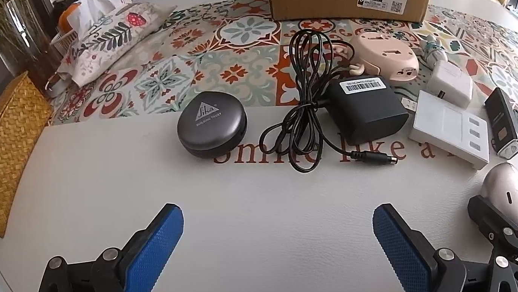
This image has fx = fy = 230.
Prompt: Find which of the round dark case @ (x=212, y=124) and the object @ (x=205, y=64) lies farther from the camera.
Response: the object @ (x=205, y=64)

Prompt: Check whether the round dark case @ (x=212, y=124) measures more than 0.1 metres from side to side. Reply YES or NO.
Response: NO

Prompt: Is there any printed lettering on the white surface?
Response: Yes, reddish lettering

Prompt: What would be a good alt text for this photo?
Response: A gripper's two blue-padded fingers reach over a table with small gadgets and a colorful tile-patterned covering.

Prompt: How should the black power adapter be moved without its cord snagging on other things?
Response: Grip its body and gather the loose cord

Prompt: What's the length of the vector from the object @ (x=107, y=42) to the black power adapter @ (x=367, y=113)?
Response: 0.374 metres

